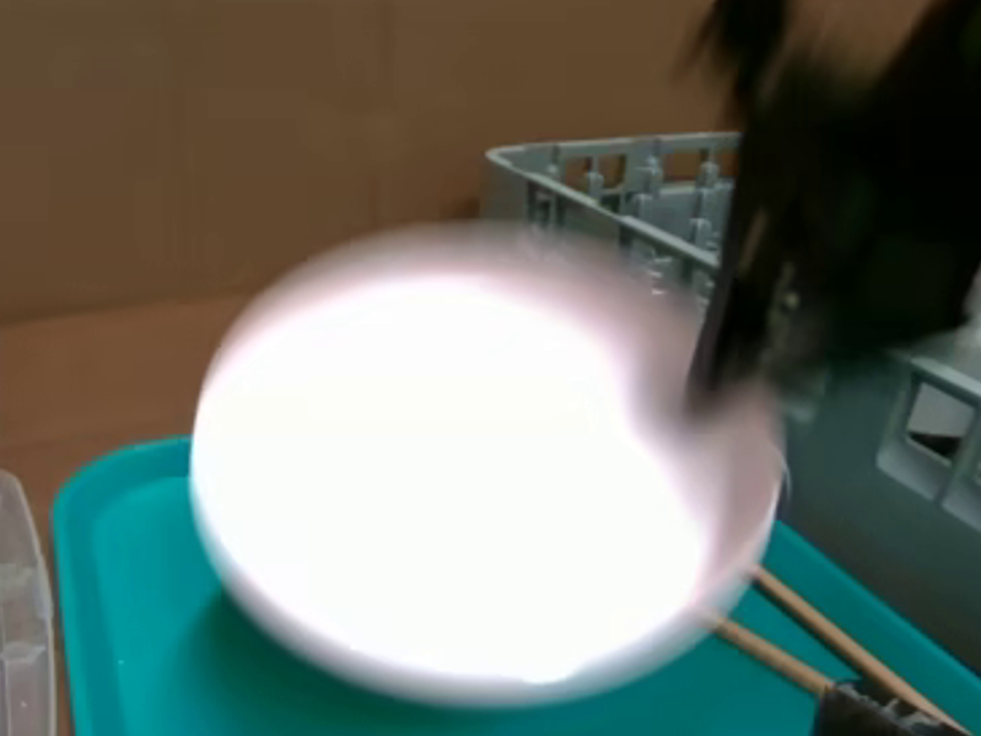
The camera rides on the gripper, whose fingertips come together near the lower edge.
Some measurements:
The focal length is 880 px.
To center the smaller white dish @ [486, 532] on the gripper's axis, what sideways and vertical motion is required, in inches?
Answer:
The gripper should go 1.1 in to the right and 3.0 in down.
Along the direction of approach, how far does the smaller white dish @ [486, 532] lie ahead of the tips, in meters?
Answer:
Something like 0.147 m.
